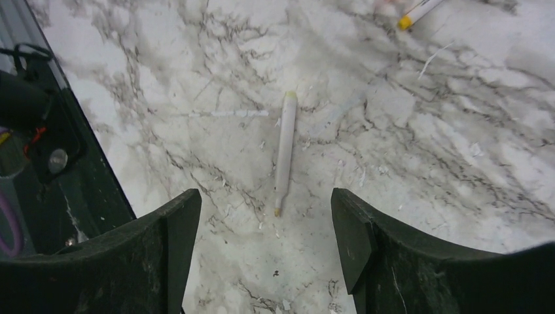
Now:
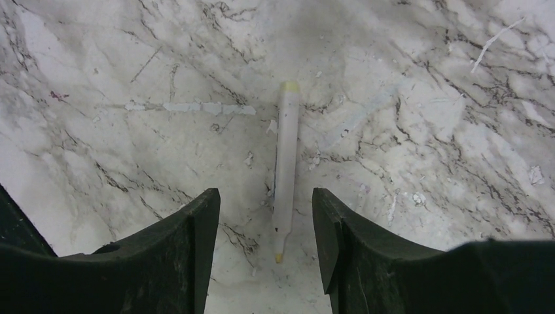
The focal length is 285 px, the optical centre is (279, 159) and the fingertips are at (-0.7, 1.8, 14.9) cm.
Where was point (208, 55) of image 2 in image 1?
[241, 81]
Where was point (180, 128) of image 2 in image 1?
[220, 126]
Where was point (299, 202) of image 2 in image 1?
[295, 173]
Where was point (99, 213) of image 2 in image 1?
[163, 184]
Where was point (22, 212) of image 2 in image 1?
[119, 184]
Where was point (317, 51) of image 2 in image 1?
[310, 73]
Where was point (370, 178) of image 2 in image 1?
[346, 155]
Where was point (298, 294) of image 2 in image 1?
[291, 243]
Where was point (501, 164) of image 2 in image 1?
[447, 142]
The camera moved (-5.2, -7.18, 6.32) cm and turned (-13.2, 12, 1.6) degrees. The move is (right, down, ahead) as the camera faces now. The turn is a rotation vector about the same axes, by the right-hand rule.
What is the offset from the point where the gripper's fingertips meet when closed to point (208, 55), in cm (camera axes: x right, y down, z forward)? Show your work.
Match in image 1: (241, 81)
Lens distortion: small
Corrected for the turn = (241, 81) rotated by (13.2, -12, -1.6) degrees = (166, -1)
Disparity in y = -1 − 55 = -56 px
Pixels from centre = -1 − 159 = -160 px
Depth = (focal length × move down − pixels from centre × move ahead) ÷ disparity = (285 × (-7.18) − (-160) × 6.32) ÷ (-56) = (-2046.3 − (-1011.2)) ÷ (-56) = -1035.1 ÷ (-56) = 18.5 cm
Right of the camera = (x − centre x) × depth ÷ focal length = (208 − 279) × 18.5 ÷ 285 = -4.6 cm
Down from the camera = (y − centre y) × depth ÷ focal length = (55 − 159) × 18.5 ÷ 285 = -6.8 cm
Offset = (right, down, depth) − fingertips = (-4.6, -6.8, 18.5) − (-0.7, 1.8, 14.9) = (-3.9, -8.6, 3.6) cm
Would the fingertips close on that exact spot? no
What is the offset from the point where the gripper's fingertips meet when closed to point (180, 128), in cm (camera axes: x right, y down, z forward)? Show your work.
Match in image 1: (220, 126)
Lens distortion: small
Corrected for the turn = (220, 126) rotated by (13.2, -12, -1.6) degrees = (146, 54)
Disparity in y = 54 − 128 = -74 px
Pixels from centre = 54 − 159 = -105 px
Depth = (focal length × move down − pixels from centre × move ahead) ÷ disparity = (285 × (-7.18) − (-105) × 6.32) ÷ (-74) = (-2046.3 − (-663.6)) ÷ (-74) = -1382.7 ÷ (-74) = 18.7 cm
Right of the camera = (x − centre x) × depth ÷ focal length = (180 − 279) × 18.7 ÷ 285 = -6.5 cm
Down from the camera = (y − centre y) × depth ÷ focal length = (128 − 159) × 18.7 ÷ 285 = -2.0 cm
Offset = (right, down, depth) − fingertips = (-6.5, -2.0, 18.7) − (-0.7, 1.8, 14.9) = (-5.8, -3.8, 3.8) cm
Would the fingertips close on that exact spot? no
